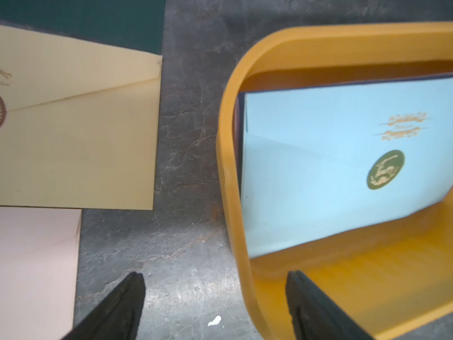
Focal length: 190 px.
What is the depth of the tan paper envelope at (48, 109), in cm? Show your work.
Physical span ≈ 10.8 cm
Opposite edges: (43, 206), (53, 35)
Apparent span = √((53 - 43)² + (206 - 35)²) = 171 px
Distance from the camera = focal length × physical span / apparent span = 190 × 10.8 / 171 = 12.0 cm
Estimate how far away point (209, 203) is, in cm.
15.2
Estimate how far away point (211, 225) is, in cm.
15.3
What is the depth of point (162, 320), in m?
0.145
